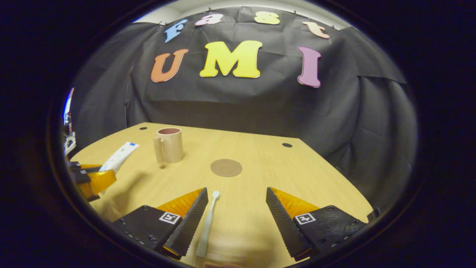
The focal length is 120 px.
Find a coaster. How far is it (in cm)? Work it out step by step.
Position in the image: (226, 167)
Edge pixels: (210, 168), (242, 168)
Size in pixels = 242 - 210 = 32 px
Physical size ≈ 9.4 cm
Depth = focal length × physical size / size in pixels = 120 × 9.4 / 32 = 35.2 cm
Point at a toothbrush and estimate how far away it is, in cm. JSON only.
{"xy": [207, 223], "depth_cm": 14.7}
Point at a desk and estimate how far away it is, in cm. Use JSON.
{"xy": [260, 178], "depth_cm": 29.8}
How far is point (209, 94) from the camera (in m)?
0.633
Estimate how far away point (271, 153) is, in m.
0.464
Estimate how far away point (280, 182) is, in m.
0.282
